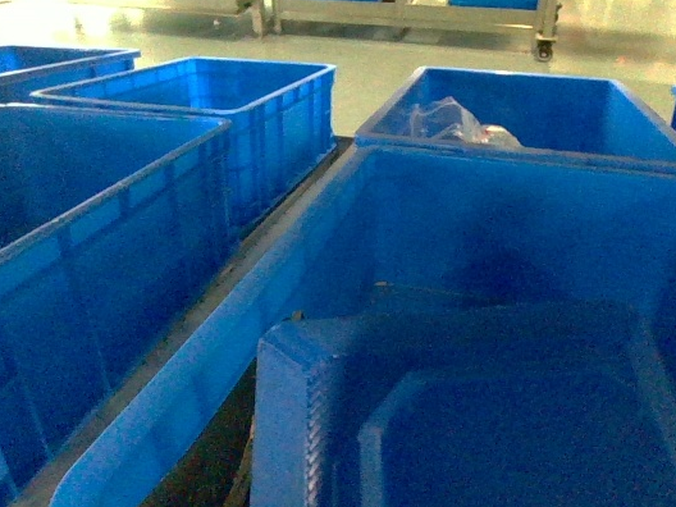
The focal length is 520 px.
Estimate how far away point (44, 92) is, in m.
0.70
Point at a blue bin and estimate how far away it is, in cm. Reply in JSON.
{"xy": [616, 123], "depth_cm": 78.2}
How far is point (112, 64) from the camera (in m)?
1.01
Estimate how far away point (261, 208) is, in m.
0.73
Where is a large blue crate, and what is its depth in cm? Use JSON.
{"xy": [94, 227], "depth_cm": 37.9}
